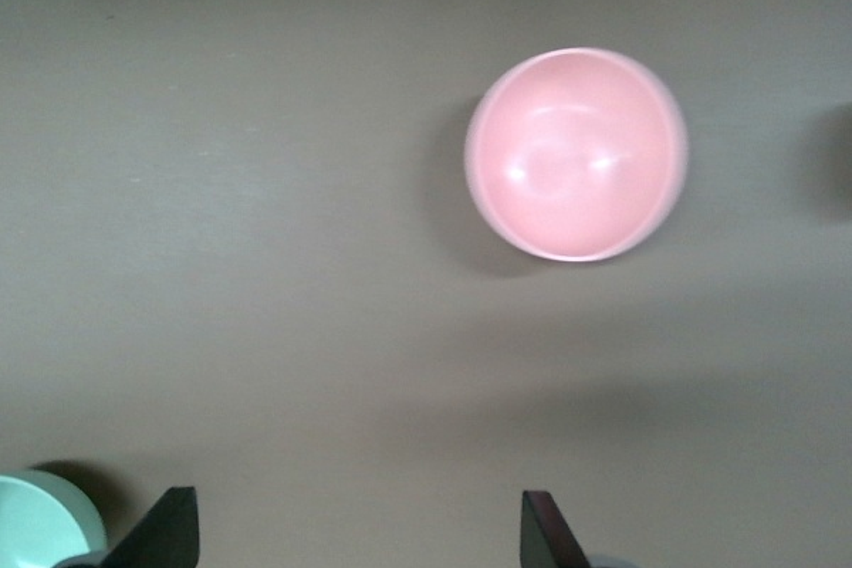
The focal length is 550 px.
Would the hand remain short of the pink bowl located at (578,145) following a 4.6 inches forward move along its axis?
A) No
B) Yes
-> B
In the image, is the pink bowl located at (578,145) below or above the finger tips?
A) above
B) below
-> A
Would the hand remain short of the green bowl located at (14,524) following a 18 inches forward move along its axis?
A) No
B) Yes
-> A
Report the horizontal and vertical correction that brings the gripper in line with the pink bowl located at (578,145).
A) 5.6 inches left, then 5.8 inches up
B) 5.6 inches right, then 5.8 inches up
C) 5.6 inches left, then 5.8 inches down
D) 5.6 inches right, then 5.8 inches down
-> B
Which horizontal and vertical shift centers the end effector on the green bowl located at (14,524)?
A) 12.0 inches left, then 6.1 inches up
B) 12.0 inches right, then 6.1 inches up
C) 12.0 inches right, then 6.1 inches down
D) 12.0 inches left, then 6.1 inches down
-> D
